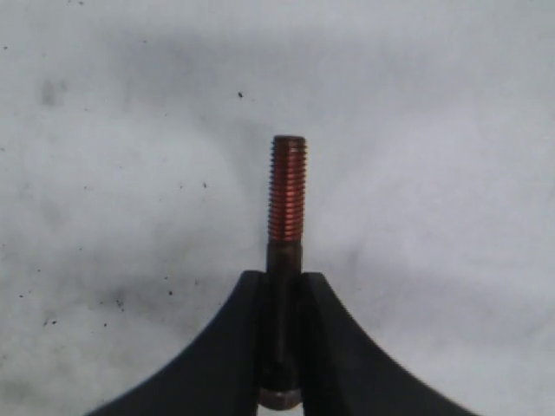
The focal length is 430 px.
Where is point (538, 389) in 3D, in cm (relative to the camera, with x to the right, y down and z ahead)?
(9.1, 7.0, 15.1)

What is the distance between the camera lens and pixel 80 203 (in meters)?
0.159

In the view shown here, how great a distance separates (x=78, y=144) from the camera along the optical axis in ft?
0.504

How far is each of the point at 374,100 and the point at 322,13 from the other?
31mm

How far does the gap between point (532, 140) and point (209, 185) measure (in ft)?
0.340

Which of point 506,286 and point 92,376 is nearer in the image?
point 506,286

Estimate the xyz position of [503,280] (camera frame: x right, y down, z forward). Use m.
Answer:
(0.074, 0.030, 0.143)

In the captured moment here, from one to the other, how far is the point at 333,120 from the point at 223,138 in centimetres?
3.7

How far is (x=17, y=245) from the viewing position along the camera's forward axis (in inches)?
6.62

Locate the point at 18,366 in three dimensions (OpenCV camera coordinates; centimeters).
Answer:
(-11.1, 7.5, 18.4)

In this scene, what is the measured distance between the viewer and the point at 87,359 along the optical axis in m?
0.178

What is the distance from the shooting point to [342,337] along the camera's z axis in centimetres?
8.2

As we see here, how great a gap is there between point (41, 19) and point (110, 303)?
0.105 meters

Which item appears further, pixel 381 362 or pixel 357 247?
pixel 357 247

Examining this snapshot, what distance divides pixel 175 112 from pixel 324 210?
0.199ft

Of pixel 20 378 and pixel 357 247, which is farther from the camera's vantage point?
pixel 20 378

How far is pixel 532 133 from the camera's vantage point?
130mm

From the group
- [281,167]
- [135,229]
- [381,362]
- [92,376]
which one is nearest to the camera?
[381,362]

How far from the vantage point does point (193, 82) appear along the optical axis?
142 mm

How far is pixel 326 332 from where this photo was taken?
0.277 feet

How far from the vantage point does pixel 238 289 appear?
0.340ft

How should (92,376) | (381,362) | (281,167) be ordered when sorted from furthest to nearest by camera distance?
(92,376) > (281,167) > (381,362)

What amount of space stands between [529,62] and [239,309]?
0.107 m
